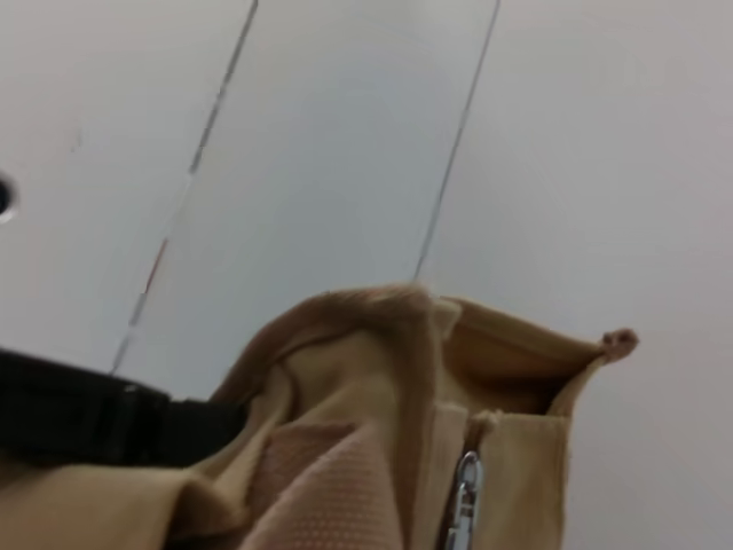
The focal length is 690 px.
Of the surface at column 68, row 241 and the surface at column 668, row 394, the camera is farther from the surface at column 68, row 241.
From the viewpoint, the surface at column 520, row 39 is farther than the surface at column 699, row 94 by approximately 11 cm.
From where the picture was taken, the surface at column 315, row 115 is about 80 cm away.
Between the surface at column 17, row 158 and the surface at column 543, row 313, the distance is 54 cm.
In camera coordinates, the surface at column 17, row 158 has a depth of 71 cm.
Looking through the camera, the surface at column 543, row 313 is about 60 cm away.
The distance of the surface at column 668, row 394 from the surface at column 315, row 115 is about 48 cm.
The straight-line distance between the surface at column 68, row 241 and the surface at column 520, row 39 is 52 cm.
